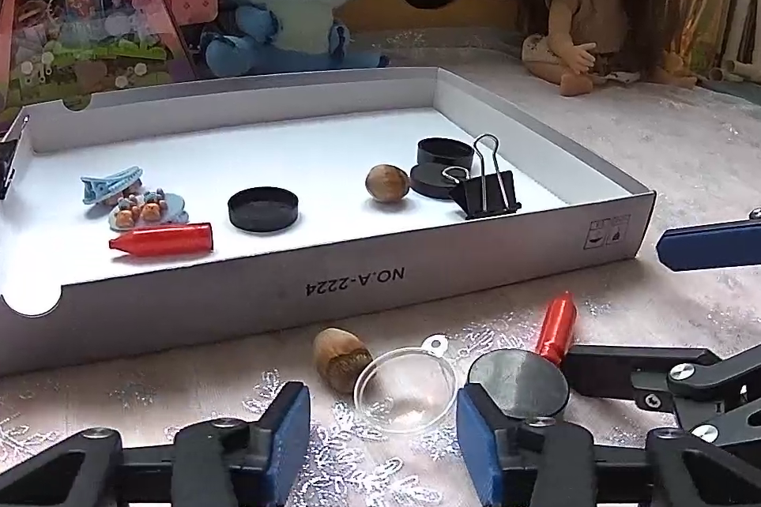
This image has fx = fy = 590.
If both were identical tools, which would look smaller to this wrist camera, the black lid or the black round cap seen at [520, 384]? the black lid
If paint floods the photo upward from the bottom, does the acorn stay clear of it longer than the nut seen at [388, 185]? no
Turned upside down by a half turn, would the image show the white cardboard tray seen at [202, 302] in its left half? no
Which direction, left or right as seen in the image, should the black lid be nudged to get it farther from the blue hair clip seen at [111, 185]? right
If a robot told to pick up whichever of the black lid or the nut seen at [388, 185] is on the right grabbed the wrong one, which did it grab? the black lid
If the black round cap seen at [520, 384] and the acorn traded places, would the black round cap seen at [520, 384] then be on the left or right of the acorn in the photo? left
